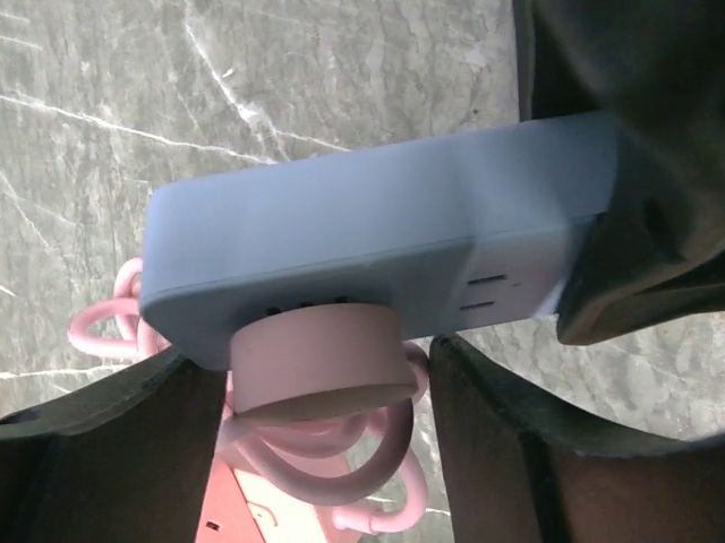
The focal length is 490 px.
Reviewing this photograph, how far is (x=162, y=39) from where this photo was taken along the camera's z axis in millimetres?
327

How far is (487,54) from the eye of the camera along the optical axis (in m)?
0.262

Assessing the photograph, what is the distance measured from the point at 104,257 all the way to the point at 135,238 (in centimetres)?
3.1

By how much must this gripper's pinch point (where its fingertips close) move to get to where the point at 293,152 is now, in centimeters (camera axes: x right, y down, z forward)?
(-3.2, -9.1, 15.0)

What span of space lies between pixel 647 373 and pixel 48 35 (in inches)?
17.96

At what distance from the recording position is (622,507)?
0.050m

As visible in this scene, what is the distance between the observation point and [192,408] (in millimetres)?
110

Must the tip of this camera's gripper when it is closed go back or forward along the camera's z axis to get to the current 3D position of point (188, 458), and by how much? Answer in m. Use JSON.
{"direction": "back", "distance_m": 0.041}

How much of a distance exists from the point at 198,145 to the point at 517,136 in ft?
0.889

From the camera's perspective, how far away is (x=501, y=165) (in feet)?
0.298

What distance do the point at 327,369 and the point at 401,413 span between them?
0.180 feet

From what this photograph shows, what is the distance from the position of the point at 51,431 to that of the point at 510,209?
0.078 metres

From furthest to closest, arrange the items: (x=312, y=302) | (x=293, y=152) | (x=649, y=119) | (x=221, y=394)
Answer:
(x=293, y=152)
(x=221, y=394)
(x=312, y=302)
(x=649, y=119)

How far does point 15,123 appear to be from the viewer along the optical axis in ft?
1.223

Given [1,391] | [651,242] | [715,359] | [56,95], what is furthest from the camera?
[1,391]

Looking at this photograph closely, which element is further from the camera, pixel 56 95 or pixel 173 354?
pixel 56 95

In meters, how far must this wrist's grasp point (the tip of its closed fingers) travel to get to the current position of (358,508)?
0.064

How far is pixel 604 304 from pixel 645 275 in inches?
0.95

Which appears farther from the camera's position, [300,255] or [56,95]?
[56,95]

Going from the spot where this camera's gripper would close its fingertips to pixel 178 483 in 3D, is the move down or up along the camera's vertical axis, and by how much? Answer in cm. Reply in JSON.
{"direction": "down", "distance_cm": 2.7}

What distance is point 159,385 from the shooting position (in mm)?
93

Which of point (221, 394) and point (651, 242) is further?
point (221, 394)

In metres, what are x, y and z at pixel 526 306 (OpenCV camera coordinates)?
(0.037, 0.008, 0.113)

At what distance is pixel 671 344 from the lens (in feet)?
0.781

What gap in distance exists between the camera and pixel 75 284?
1.171ft

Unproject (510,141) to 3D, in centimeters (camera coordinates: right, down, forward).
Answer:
(2.8, -2.5, 9.4)

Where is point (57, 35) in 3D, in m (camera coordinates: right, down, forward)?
(-0.228, -0.177, 0.357)
